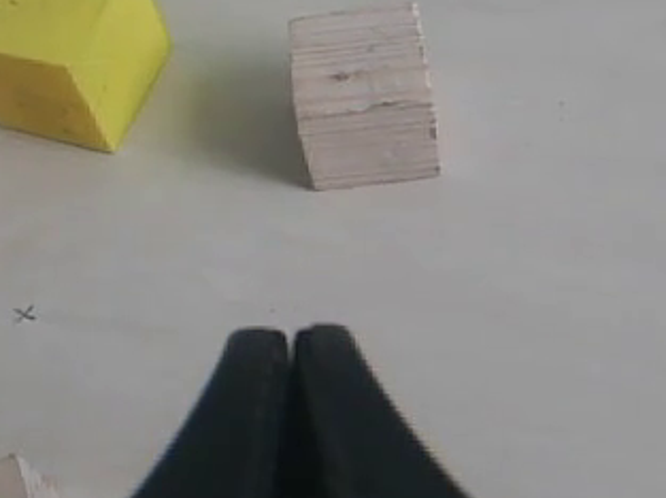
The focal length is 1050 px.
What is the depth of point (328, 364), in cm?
10.5
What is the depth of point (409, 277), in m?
0.38
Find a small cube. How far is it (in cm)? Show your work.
Position in the image: (358, 60)
Edge pixels: (352, 11), (373, 182)
Apparent size = √((373 - 352)² + (182 - 11)²) = 172 px
Physical size ≈ 6.6 cm
Distance = focal length · physical size / apparent size = 1050 · 6.6 / 172 = 40.3 cm
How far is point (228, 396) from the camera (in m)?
0.10
